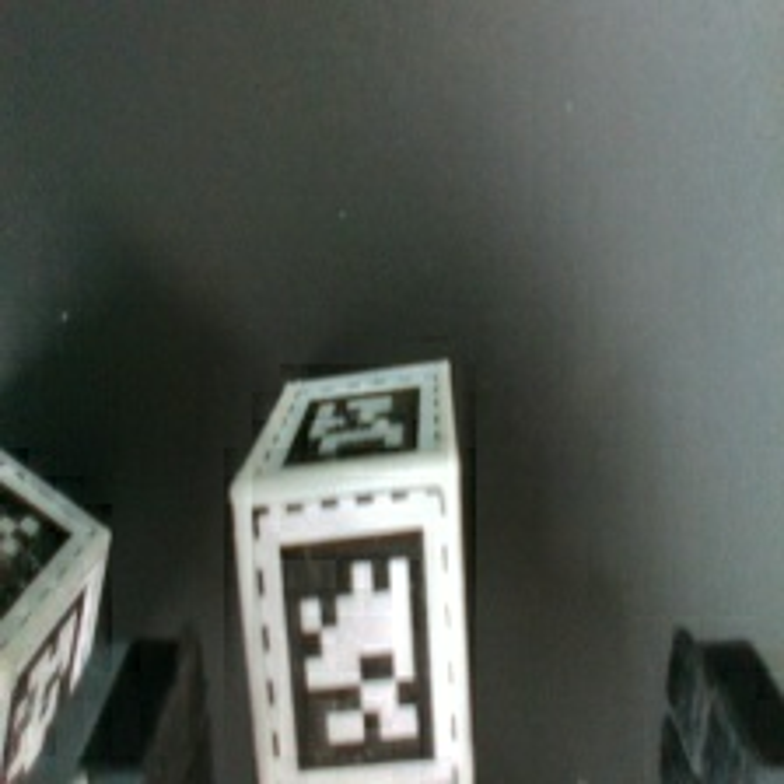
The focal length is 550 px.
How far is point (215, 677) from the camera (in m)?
0.11
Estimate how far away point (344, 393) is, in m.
0.10
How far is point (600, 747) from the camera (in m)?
0.11
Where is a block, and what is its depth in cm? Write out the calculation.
Position in the image: (348, 502)
Endpoints: (239, 582), (463, 571)
Size in the image = √((463 − 239)² + (582 − 571)²) = 224 px
Physical size ≈ 3.1 cm
Distance from the camera = focal length × physical size / size in the image = 550 × 3.1 / 224 = 7.6 cm
